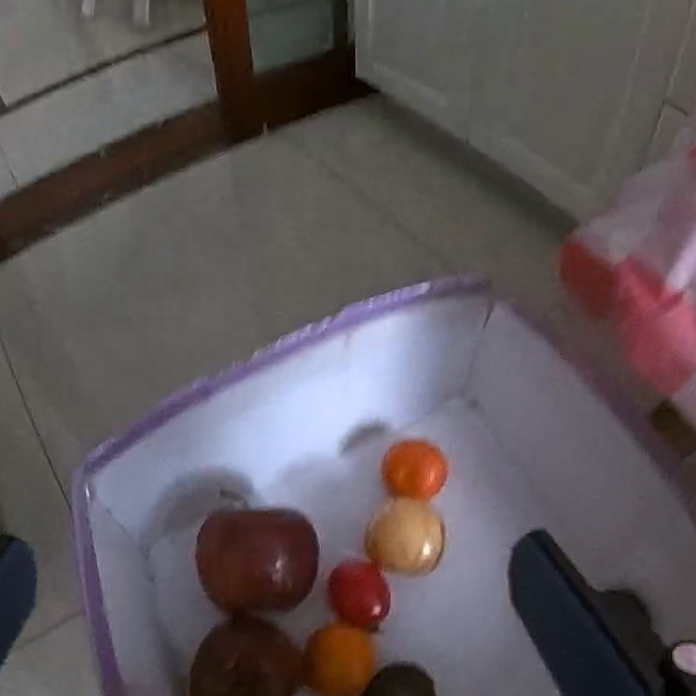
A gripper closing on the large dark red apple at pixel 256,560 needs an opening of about 6.3 centimeters.
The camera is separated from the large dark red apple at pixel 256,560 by 26.6 centimeters.
